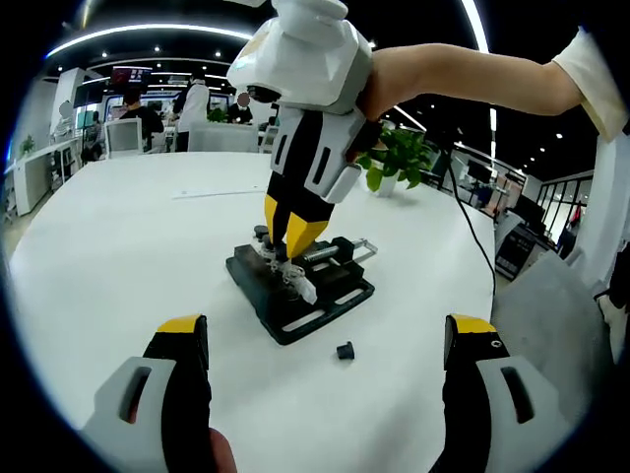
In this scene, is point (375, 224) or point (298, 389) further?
point (375, 224)

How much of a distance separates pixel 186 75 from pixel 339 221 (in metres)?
6.205

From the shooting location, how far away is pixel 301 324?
0.198 m

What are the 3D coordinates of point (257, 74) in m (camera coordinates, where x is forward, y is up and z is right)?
(0.077, 0.075, -0.032)

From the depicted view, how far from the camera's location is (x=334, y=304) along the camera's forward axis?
0.228 metres

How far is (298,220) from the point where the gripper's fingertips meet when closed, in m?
0.084

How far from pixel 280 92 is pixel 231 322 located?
199 mm

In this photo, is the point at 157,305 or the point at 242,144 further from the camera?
the point at 242,144

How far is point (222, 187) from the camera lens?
0.501m

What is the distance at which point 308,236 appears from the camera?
6.68 inches

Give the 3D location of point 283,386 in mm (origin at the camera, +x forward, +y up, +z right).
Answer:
(133, -128, -31)

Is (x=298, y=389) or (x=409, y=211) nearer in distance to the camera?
(x=298, y=389)

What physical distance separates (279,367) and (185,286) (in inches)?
5.52

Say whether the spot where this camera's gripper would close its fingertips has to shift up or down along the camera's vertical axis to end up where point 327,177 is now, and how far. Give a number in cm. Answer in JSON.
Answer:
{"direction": "up", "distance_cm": 9.4}

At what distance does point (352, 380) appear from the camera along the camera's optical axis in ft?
0.489

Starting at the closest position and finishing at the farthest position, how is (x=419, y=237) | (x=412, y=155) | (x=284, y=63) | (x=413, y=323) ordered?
1. (x=284, y=63)
2. (x=413, y=323)
3. (x=419, y=237)
4. (x=412, y=155)

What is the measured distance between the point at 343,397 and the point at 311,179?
18.0 cm

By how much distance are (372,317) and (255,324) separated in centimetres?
13.5

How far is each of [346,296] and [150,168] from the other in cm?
77.9

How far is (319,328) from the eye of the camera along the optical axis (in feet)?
0.656

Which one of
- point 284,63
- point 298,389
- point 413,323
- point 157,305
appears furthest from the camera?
point 413,323

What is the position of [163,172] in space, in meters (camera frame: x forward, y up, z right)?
(0.523, 0.187, -0.523)

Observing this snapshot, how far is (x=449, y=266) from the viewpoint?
40.0 cm

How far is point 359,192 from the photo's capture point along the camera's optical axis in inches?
31.03

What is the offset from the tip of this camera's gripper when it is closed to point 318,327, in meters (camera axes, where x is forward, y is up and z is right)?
(0.083, -0.043, -0.008)

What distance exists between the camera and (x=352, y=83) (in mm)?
96

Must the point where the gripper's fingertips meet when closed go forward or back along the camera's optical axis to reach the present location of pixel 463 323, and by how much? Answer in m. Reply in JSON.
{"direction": "back", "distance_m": 0.034}
